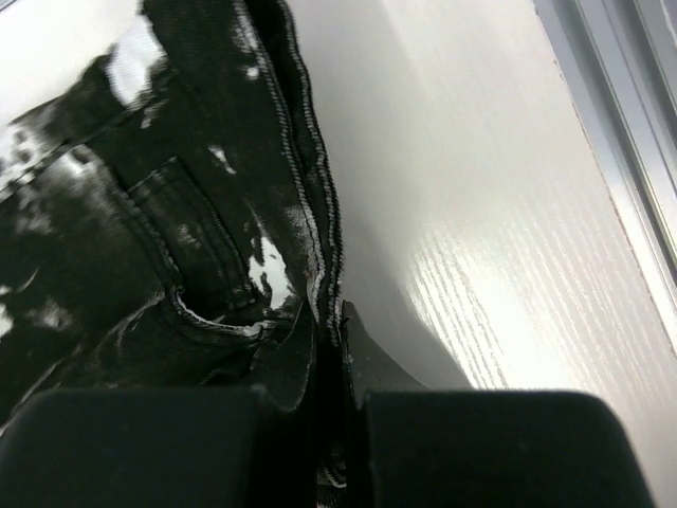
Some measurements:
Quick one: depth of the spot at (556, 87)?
6.6 inches
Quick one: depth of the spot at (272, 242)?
7.1 inches
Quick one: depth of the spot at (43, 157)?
7.5 inches
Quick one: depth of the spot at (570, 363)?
7.2 inches
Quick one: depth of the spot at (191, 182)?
7.3 inches
